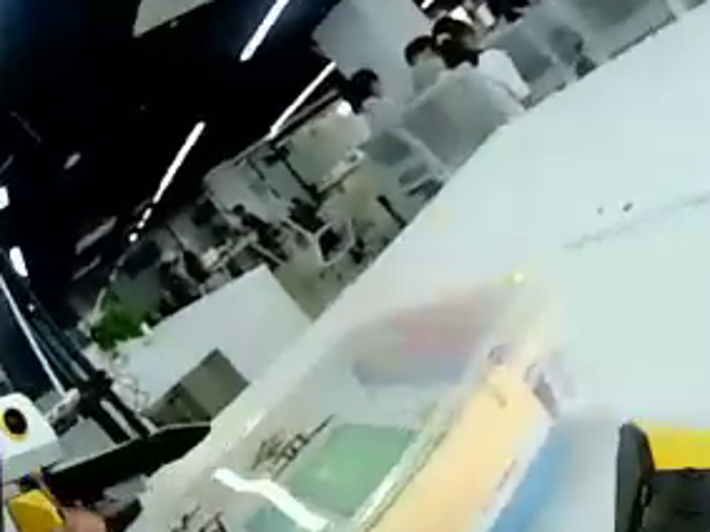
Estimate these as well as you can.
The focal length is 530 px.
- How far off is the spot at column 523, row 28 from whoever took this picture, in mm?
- About 2452 millimeters
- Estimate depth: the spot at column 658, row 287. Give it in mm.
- About 289 millimeters
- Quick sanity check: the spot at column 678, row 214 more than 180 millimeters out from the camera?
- Yes
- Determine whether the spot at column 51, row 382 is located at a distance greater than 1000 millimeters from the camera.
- No
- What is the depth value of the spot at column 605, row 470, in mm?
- About 211 millimeters
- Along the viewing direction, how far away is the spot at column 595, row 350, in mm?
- About 292 millimeters
